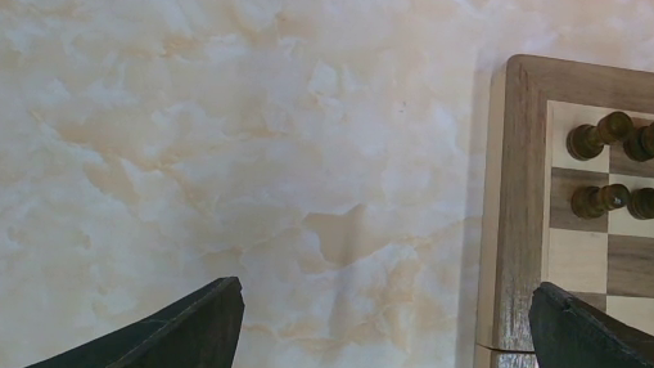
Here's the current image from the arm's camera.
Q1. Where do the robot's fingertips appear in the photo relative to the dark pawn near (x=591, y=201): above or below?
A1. below

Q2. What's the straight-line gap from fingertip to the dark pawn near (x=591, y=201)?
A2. approx 13.0 cm

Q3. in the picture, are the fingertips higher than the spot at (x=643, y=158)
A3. no

